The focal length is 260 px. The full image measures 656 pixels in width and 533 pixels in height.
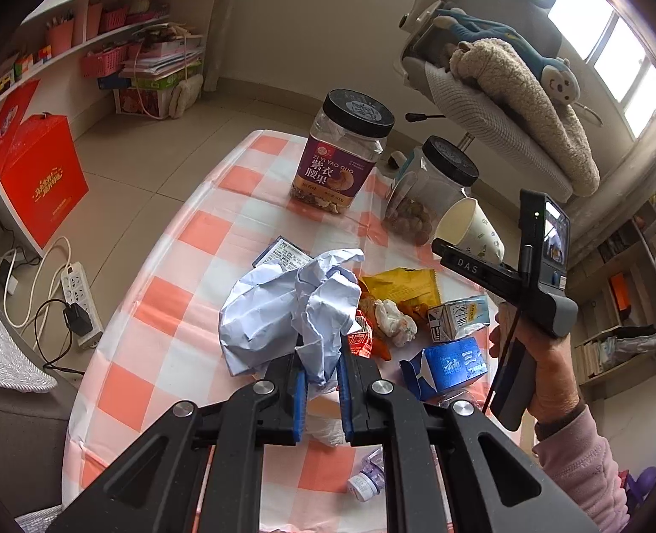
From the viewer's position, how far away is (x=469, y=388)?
1.026 ft

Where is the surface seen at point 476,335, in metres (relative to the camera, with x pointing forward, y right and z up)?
(0.368, 0.244, -0.110)

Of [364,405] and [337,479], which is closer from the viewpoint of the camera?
[364,405]

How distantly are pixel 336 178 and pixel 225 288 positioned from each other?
0.203 m

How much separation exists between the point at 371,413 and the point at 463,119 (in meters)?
0.466

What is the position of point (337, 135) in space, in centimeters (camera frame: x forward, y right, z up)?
(28.8, 1.2, 15.8)

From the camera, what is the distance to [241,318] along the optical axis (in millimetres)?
117

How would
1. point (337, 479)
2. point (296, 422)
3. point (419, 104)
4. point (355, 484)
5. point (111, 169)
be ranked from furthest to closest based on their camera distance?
point (419, 104) > point (111, 169) > point (337, 479) > point (355, 484) > point (296, 422)

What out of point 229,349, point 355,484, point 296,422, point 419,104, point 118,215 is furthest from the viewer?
point 419,104

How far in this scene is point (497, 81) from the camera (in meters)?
0.296

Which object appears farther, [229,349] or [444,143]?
[444,143]

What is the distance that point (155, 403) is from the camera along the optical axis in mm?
191

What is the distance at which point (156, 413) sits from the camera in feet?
0.611

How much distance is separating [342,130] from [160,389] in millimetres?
349

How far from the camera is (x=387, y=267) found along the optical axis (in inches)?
14.76

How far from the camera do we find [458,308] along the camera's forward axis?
1.070 ft

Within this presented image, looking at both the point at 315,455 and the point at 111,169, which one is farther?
the point at 111,169

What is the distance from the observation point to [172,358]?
0.222m

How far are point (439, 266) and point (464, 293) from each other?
6.6cm

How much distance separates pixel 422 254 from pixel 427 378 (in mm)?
216

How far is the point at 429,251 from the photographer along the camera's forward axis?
16.79 inches

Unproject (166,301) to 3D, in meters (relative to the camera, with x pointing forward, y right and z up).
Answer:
(0.250, -0.180, -0.038)

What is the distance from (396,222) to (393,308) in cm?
16.8
